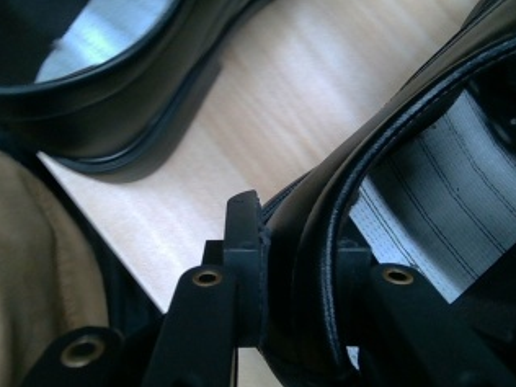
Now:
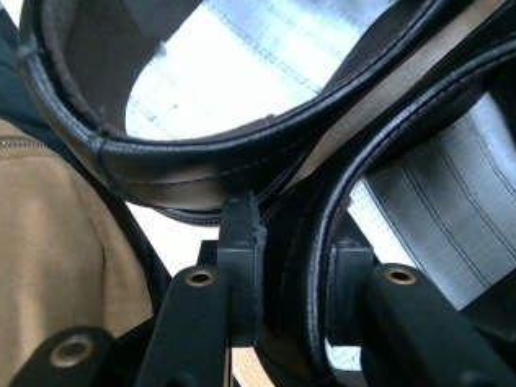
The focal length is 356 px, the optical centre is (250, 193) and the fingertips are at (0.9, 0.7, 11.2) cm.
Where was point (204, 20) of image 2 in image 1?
[89, 18]
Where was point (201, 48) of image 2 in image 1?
[89, 39]
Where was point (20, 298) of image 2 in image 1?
out of view
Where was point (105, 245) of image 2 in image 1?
[54, 227]
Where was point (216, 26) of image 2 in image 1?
[99, 24]
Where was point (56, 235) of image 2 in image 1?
[5, 216]
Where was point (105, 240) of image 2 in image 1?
[54, 223]
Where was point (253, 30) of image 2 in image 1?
[128, 22]
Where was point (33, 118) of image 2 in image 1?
out of view
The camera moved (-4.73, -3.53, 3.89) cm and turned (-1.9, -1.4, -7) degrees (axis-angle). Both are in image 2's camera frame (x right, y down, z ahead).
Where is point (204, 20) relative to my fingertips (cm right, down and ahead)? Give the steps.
Match in image 1: (89, 18)
Lens distortion: small
Corrected for the turn = (89, 18) rotated by (1.9, 1.4, 7) degrees = (120, -13)
Shift in x = 120 - 204 = -84 px
Pixels from centre = 120 - 250 = -130 px
Depth = (focal length · move right - pixels from centre · move ahead) / shift = (356 · (-4.73) - (-130) · 3.89) / (-84) = (-1683.88 - (-505.7)) / (-84) = -1178.18 / (-84) = 14.0 cm
Right of the camera = (x - centre x) · depth / focal length = (204 - 250) · 14.0 / 356 = -1.8 cm
Down from the camera = (y - centre y) · depth / focal length = (20 - 193) · 14.0 / 356 = -6.8 cm
Offset = (right, down, depth) - fingertips = (-1.8, -6.8, 14.0) - (0.9, 0.7, 11.2) = (-2.7, -7.5, 2.8) cm
Between the fingers? no
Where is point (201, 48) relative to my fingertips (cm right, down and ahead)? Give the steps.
Match in image 1: (89, 39)
Lens distortion: small
Corrected for the turn = (89, 39) rotated by (1.9, 1.4, 7) degrees = (118, 8)
Shift in x = 118 - 201 = -83 px
Pixels from centre = 118 - 250 = -132 px
Depth = (focal length · move right - pixels from centre · move ahead) / shift = (356 · (-4.73) - (-132) · 3.89) / (-83) = (-1683.88 - (-513.48)) / (-83) = -1170.4 / (-83) = 14.1 cm
Right of the camera = (x - centre x) · depth / focal length = (201 - 250) · 14.1 / 356 = -1.9 cm
Down from the camera = (y - centre y) · depth / focal length = (48 - 193) · 14.1 / 356 = -5.7 cm
Offset = (right, down, depth) - fingertips = (-1.9, -5.7, 14.1) - (0.9, 0.7, 11.2) = (-2.8, -6.4, 2.9) cm
Between the fingers? no
